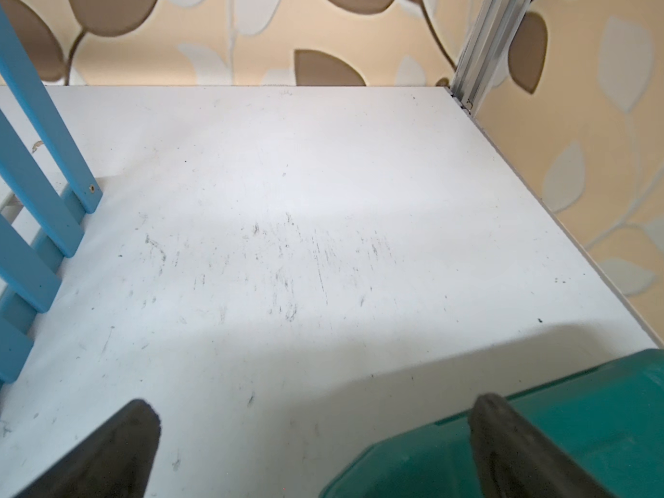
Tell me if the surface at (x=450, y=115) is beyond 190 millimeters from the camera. yes
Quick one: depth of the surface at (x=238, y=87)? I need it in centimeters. 36.8 centimeters
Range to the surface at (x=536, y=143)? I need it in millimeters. 373 millimeters
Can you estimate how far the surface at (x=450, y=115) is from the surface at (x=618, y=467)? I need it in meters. 0.343 meters
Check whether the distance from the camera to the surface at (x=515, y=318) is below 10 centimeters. no
